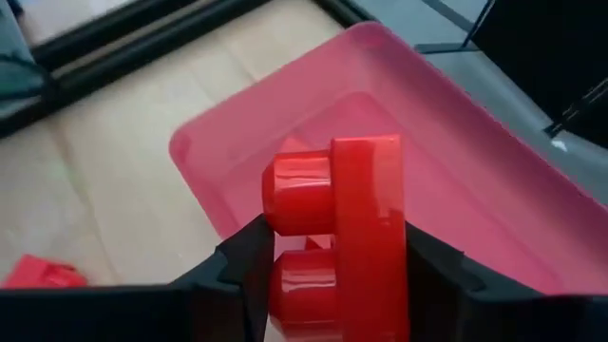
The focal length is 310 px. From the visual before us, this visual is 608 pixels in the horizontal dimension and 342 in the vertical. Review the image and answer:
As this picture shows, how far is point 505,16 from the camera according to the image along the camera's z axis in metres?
1.240

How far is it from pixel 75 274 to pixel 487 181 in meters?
0.318

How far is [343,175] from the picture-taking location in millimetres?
80

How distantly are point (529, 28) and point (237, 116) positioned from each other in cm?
140.1

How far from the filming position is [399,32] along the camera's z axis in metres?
1.542

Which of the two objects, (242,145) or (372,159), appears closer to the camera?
(372,159)

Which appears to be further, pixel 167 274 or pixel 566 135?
pixel 566 135

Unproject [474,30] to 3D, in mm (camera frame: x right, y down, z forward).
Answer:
(782, -654, 1412)

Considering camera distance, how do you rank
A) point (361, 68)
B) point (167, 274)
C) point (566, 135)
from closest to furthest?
1. point (167, 274)
2. point (361, 68)
3. point (566, 135)

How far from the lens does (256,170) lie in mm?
265

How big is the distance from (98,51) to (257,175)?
237mm

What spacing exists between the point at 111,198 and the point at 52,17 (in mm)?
265

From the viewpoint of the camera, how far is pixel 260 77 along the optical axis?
1.029ft

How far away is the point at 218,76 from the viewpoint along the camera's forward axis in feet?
1.040

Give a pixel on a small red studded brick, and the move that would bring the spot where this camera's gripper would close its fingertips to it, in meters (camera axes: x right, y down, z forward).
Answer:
(338,228), offset (-0.002, -0.004, -0.029)

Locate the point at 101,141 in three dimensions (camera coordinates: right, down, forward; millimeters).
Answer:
(-193, -29, 289)

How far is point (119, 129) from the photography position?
29.4 centimetres

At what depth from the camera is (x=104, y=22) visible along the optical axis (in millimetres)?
335
